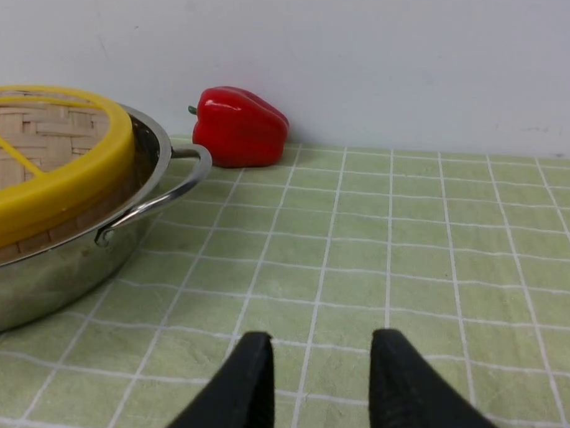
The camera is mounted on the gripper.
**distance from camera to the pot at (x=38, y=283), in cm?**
about 30.7 centimeters

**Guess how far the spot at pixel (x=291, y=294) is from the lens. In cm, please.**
about 36.0 centimeters

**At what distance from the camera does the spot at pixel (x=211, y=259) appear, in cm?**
about 39.3 centimeters

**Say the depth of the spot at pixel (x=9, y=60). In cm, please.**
about 56.4 centimeters

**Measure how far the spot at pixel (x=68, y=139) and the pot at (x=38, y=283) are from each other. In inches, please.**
about 4.5 inches

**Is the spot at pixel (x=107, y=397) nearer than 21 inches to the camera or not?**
yes

